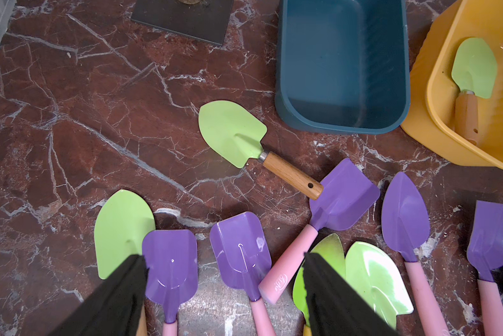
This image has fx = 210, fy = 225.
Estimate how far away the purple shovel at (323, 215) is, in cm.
27.8
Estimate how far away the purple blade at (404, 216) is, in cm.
30.8
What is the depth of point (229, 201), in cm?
29.7
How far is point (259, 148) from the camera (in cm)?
30.1
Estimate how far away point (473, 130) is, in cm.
30.2
